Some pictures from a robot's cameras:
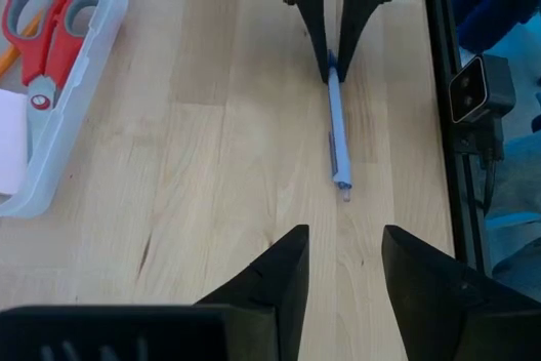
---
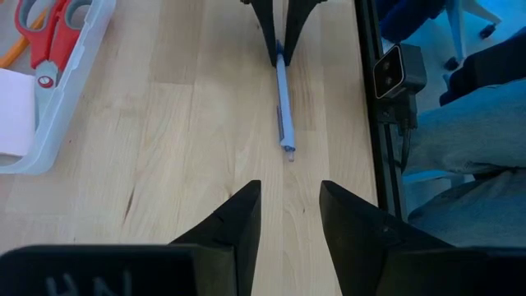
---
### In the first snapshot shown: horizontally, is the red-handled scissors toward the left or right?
left

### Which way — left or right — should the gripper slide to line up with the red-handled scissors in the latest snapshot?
left

